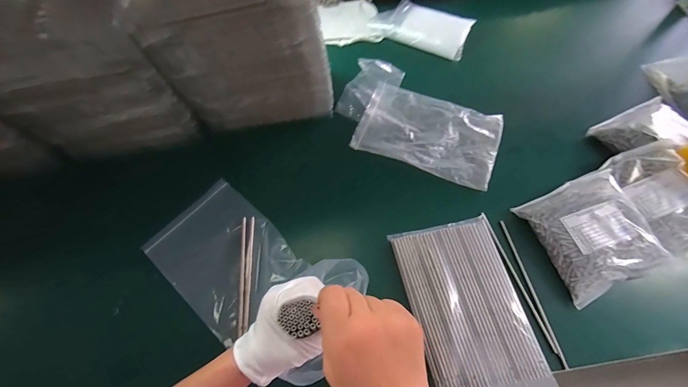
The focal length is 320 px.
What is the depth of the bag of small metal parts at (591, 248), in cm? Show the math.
Edge pixels: (563, 184), (627, 279)
Actual span: about 20.6 cm
Apparent span = sqrt((627 - 563)^2 + (279 - 184)^2) = 115 px
Depth = focal length * actual span / apparent span = 320 * 20.6 / 115 = 57.3 cm
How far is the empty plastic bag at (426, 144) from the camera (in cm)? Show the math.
Edge pixels: (361, 117), (496, 154)
Actual span: about 31.3 cm
Apparent span = sqrt((496 - 361)^2 + (154 - 117)^2) = 140 px
Depth = focal length * actual span / apparent span = 320 * 31.3 / 140 = 71.5 cm
